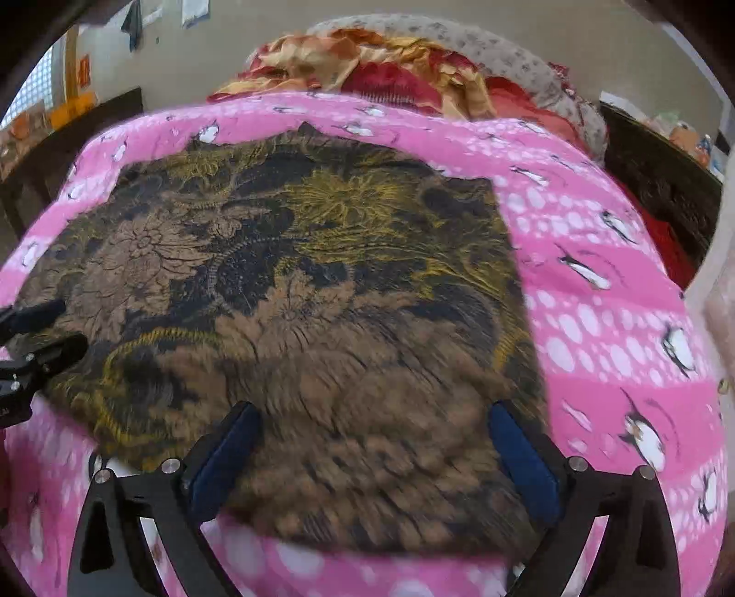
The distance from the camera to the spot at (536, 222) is 21.3 cm.
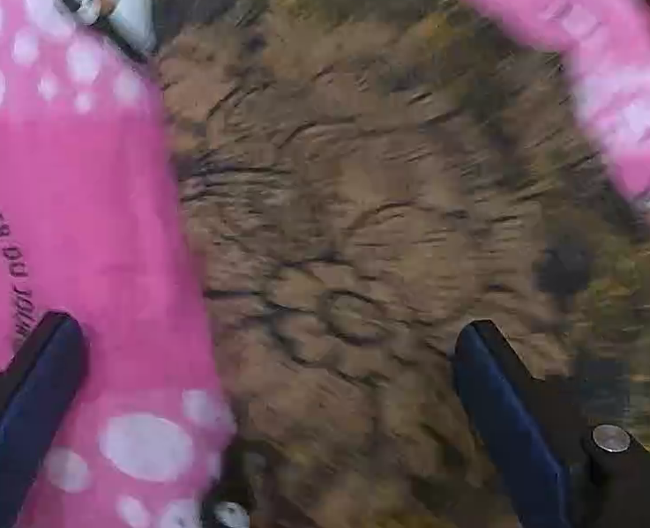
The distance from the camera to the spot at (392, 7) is 17.9 cm.
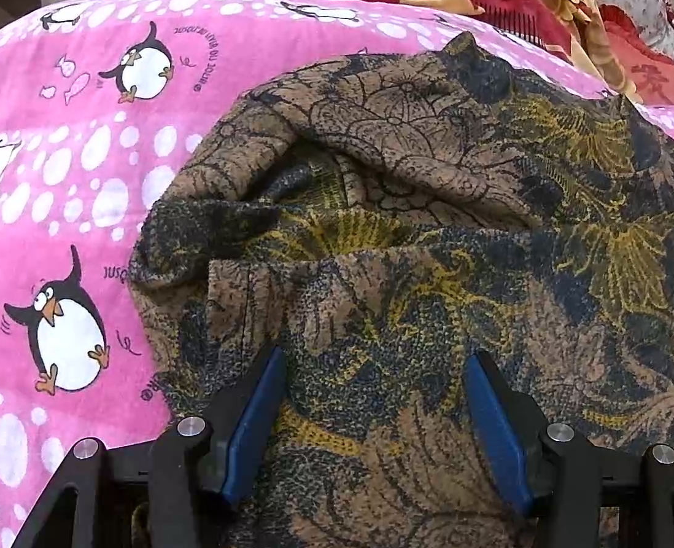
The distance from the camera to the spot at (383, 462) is 9.7 cm.
